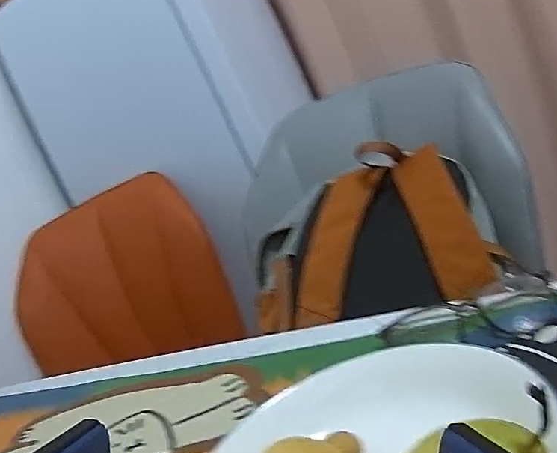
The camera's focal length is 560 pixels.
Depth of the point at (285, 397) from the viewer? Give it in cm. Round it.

34 cm.

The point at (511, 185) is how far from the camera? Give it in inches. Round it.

26 in.

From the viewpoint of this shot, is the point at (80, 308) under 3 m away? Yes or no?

Yes.

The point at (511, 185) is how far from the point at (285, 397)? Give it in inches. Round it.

18 in.

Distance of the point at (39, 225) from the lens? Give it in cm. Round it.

124 cm.

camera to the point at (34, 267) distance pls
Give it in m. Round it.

1.15 m.

